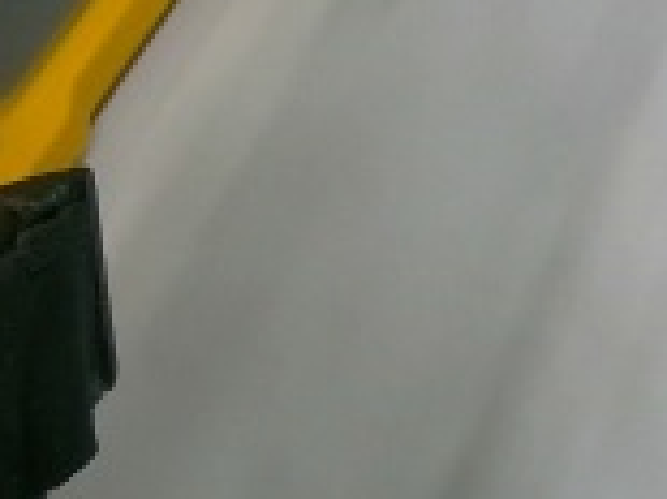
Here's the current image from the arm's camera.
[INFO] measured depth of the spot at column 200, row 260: 9.7 in.
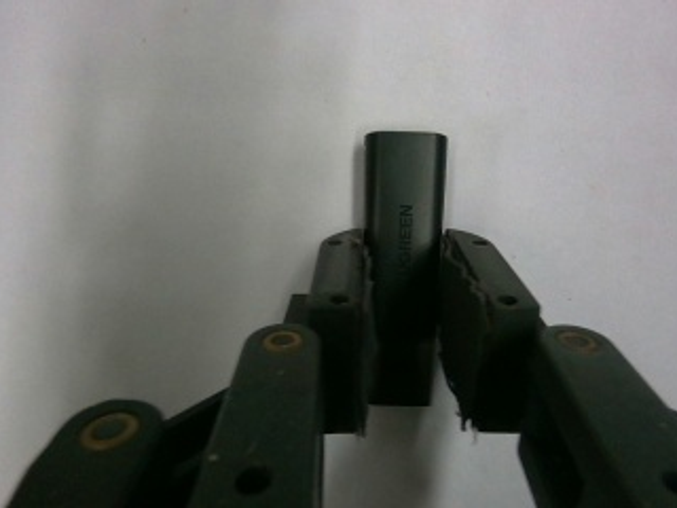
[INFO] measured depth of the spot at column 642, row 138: 4.2 in.
